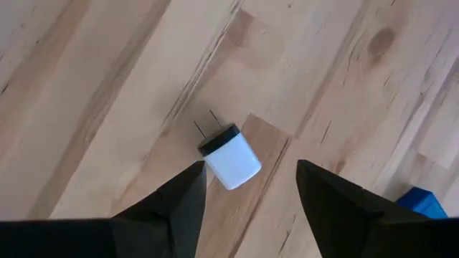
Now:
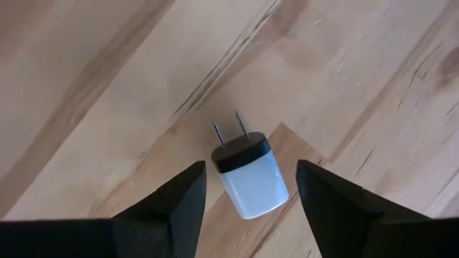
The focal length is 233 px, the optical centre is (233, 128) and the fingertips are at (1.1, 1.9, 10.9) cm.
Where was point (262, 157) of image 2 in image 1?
[233, 138]
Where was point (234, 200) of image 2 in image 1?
[218, 175]
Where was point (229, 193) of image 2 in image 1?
[214, 172]
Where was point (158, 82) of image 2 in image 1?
[147, 101]
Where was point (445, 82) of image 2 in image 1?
[377, 59]
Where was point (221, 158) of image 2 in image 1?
[203, 145]
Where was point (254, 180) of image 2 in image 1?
[231, 157]
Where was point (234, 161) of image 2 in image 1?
[212, 145]
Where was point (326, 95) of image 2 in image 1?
[282, 86]
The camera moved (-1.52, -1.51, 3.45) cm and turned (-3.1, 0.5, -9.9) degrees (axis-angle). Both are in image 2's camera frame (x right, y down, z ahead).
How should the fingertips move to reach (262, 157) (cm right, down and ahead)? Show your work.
Same point in image 1: (233, 138)
Lens distortion: small
With the camera's turn undone = (233, 138) rotated by (3.1, -0.5, 9.9) degrees = (230, 125)
Disparity in x = 230 - 262 = -32 px
Pixels from centre = 230 - 233 = -3 px
Depth = (focal length * move right - pixels from centre * move ahead) / disparity = (233 * (-1.52) - (-3) * 3.45) / (-32) = (-354.16 - (-10.35)) / (-32) = -343.81 / (-32) = 10.7 cm
Right of the camera = (x - centre x) * depth / focal length = (262 - 233) * 10.7 / 233 = 1.3 cm
Down from the camera = (y - centre y) * depth / focal length = (157 - 128) * 10.7 / 233 = 1.3 cm
From the fingertips = (right, down, depth) - fingertips = (1.3, 1.3, 10.7) - (1.1, 1.9, 10.9) = (0.2, -0.6, -0.2) cm
Between the fingers? yes
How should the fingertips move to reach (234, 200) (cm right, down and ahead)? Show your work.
Same point in image 1: (218, 175)
Lens distortion: small
With the camera's turn undone = (218, 175) rotated by (3.1, -0.5, 9.9) degrees = (209, 159)
Disparity in y = 159 - 200 = -41 px
Pixels from centre = 159 - 128 = 31 px
Depth = (focal length * move down - pixels from centre * move ahead) / disparity = (233 * (-1.51) - 31 * 3.45) / (-41) = (-351.83 - 106.95) / (-41) = -458.78 / (-41) = 11.2 cm
Right of the camera = (x - centre x) * depth / focal length = (234 - 233) * 11.2 / 233 = 0.0 cm
Down from the camera = (y - centre y) * depth / focal length = (200 - 128) * 11.2 / 233 = 3.5 cm
From the fingertips = (right, down, depth) - fingertips = (0.0, 3.5, 11.2) - (1.1, 1.9, 10.9) = (-1.1, 1.6, 0.3) cm
Between the fingers? maybe
